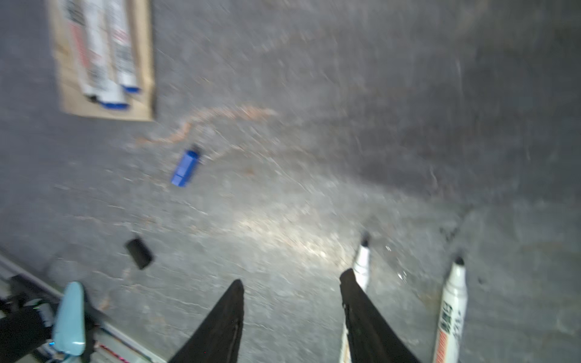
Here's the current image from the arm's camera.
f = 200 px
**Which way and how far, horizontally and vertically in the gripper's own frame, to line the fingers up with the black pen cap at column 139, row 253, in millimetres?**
178 millimetres left, 96 millimetres down

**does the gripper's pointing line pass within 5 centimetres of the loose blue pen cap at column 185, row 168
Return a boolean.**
false

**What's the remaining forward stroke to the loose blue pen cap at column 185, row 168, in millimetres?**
approximately 118 millimetres

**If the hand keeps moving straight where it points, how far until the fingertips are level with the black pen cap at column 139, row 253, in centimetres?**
approximately 11.4 centimetres

